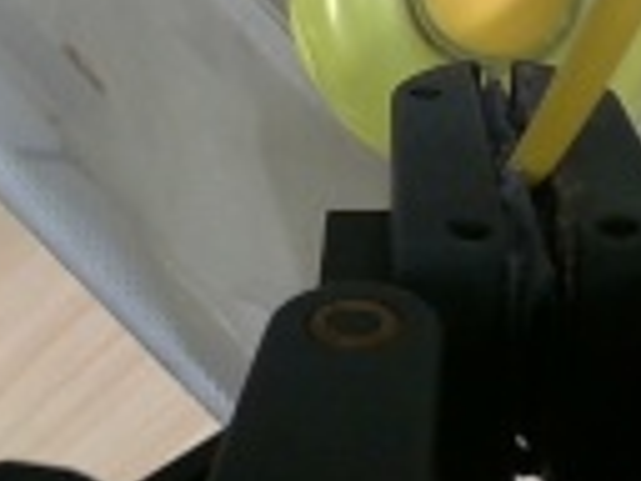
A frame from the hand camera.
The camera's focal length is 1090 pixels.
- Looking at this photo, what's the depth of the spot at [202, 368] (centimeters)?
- 15.2 centimetres
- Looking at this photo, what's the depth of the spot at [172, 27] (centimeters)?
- 26.5 centimetres
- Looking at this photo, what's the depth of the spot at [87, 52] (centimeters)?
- 20.2 centimetres
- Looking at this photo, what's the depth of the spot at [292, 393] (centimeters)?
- 7.0 centimetres
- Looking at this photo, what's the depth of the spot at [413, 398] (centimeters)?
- 6.9 centimetres
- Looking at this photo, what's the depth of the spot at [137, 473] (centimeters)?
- 38.2 centimetres
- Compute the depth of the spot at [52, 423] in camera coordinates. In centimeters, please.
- 38.2 centimetres
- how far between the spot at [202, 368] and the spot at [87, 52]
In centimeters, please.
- 7.7 centimetres
